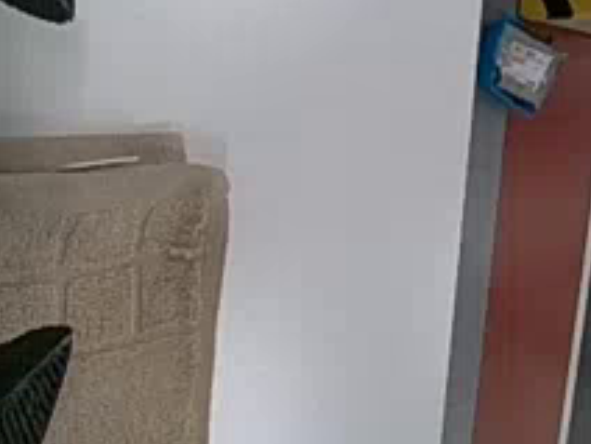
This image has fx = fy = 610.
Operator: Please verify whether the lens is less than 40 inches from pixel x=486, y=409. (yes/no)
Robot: No.
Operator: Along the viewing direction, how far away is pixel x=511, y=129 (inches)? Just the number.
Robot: 81.2
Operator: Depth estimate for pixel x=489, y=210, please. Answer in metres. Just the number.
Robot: 2.065
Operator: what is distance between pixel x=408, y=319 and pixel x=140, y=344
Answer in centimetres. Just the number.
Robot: 18.8
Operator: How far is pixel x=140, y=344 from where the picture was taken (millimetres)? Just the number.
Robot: 254
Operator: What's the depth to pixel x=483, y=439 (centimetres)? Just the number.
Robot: 237.7
